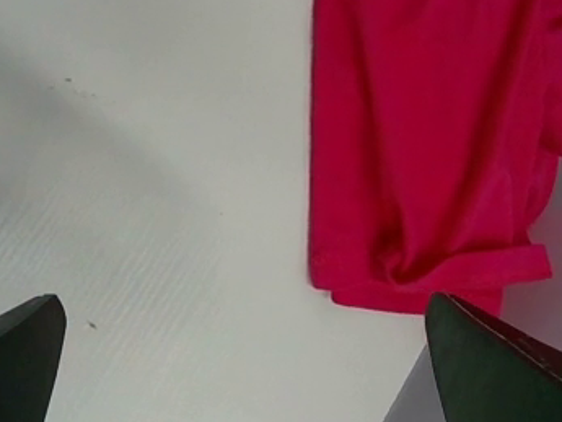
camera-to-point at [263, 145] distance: 326mm
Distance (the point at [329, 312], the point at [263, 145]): 112mm
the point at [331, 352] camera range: 383mm
